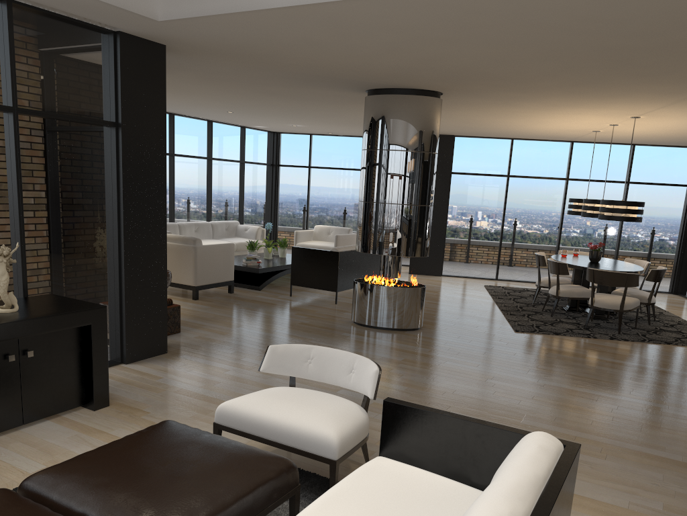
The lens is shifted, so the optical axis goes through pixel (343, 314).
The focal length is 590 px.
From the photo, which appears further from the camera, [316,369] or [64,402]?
[64,402]

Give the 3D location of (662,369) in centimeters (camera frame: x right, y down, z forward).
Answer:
(328, 56, 608)

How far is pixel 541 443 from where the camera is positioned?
2089mm

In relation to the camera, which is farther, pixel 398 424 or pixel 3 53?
pixel 3 53

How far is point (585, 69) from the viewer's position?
5049 millimetres

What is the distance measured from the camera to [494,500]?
1677 mm

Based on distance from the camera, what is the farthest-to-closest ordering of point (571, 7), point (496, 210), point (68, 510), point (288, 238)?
point (288, 238)
point (496, 210)
point (571, 7)
point (68, 510)

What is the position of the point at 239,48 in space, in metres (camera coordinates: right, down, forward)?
(-0.88, -2.25, 5.01)

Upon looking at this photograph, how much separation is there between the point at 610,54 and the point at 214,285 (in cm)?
574

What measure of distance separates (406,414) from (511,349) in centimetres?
430

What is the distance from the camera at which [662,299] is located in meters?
10.7

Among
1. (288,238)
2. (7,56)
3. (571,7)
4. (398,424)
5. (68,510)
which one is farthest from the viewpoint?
(288,238)

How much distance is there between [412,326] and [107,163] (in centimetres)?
381

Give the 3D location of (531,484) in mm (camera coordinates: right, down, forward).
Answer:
(570, 516, 1801)

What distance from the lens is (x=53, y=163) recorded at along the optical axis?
4.46 metres

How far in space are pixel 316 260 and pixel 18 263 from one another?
466 centimetres

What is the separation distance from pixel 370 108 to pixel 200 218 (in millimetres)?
5701

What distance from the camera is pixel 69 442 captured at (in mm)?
3667

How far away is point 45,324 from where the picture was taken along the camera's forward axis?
12.3 feet

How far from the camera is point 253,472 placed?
247cm

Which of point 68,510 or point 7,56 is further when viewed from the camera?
point 7,56

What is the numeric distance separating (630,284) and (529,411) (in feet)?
12.0

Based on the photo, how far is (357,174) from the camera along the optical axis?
13.0 m
